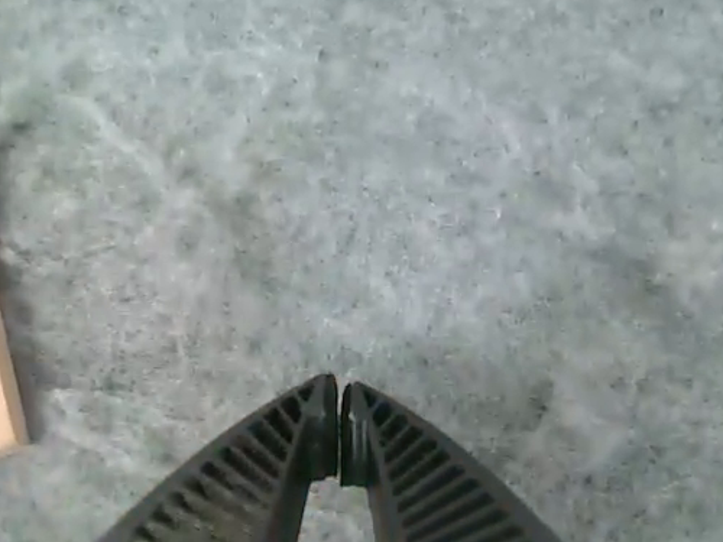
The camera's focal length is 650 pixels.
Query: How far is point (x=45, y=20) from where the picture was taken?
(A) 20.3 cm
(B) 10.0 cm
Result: A
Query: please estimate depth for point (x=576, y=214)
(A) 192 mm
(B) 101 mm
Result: A
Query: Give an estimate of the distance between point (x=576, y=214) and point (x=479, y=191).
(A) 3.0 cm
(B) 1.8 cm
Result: A
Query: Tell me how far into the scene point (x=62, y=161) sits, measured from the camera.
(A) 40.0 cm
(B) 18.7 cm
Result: B
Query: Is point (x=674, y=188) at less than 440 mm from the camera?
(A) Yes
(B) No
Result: A
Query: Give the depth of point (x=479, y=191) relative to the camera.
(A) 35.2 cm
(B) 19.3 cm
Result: B
